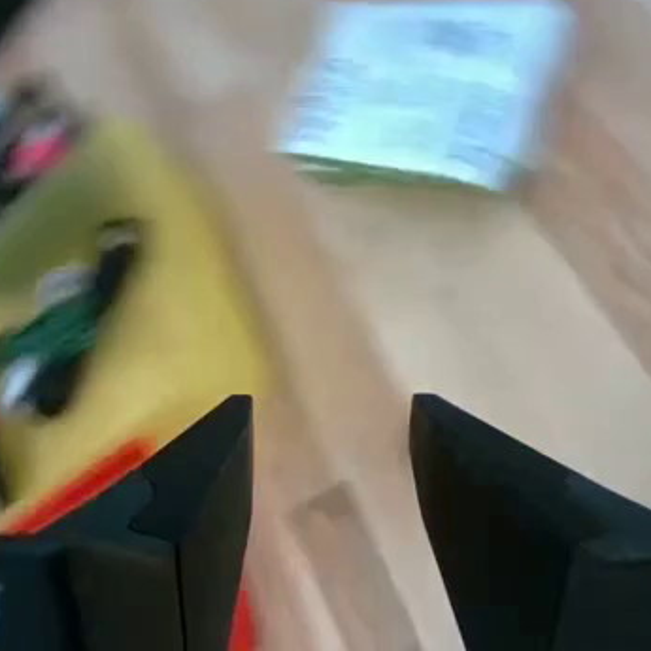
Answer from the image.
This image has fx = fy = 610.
Quick check: fingertips to the packet at pixel (431, 85), along the approach axis, how far? In cm, please. Answer: 20.1cm
Calculate the tool-frame translation, excluding approach, that aligns the gripper with the packet at pixel (431, 85). In cm, please. Answer: Right 5.7cm, up 6.0cm
